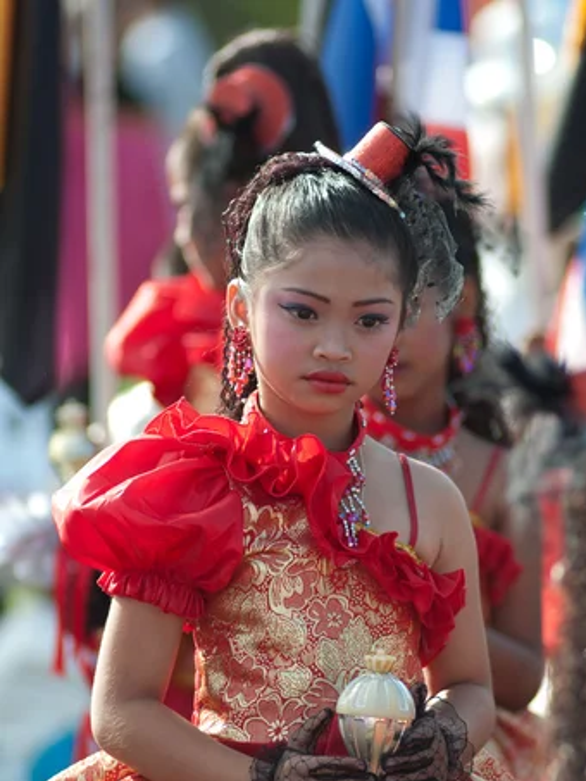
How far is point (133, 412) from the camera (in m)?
9.930
